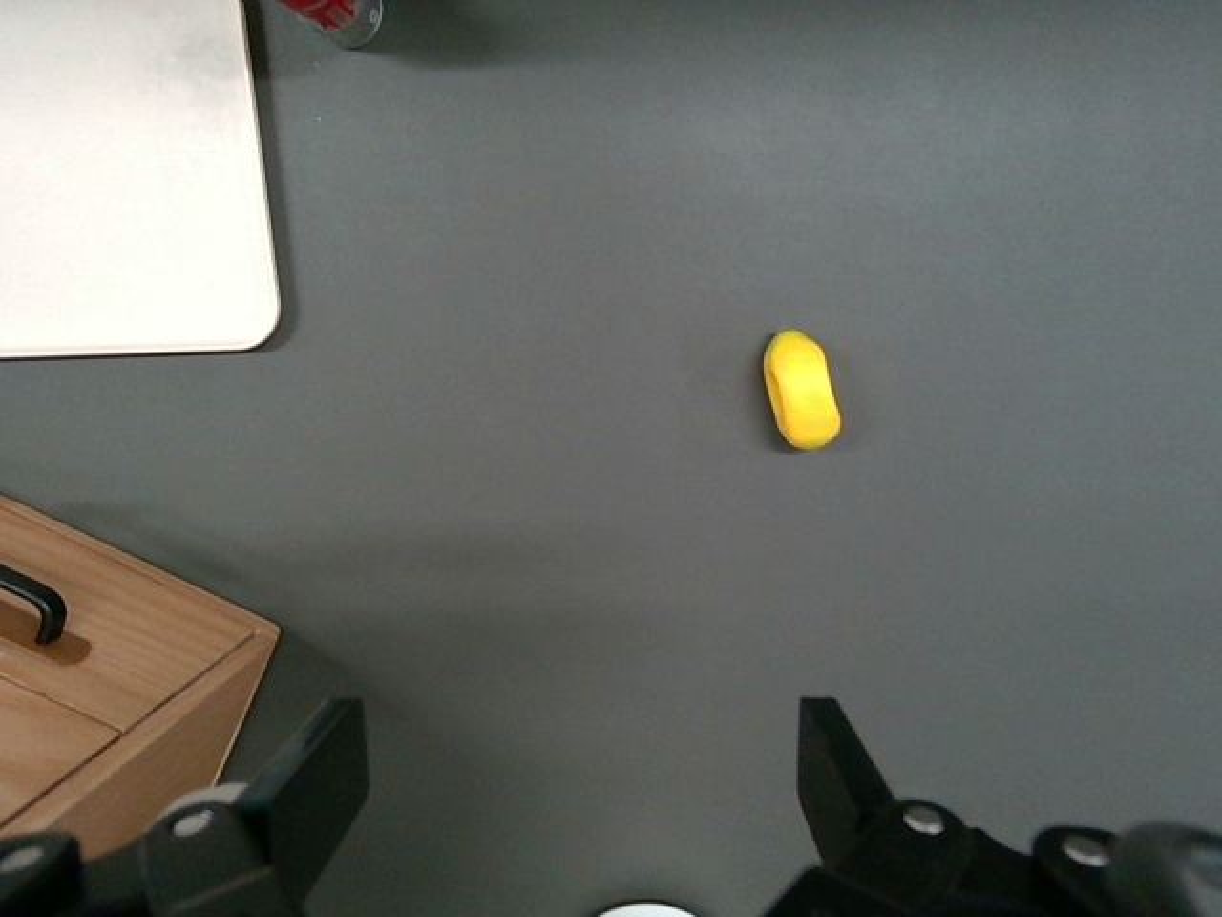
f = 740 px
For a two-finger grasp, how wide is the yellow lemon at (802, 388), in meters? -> 0.045 meters
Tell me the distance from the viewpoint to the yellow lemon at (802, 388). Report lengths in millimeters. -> 513 millimeters
